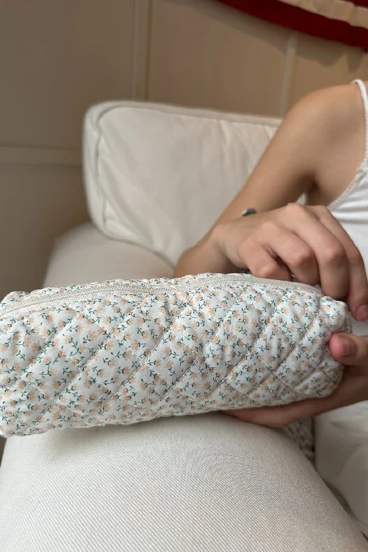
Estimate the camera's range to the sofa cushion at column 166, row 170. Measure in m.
About 1.179 m

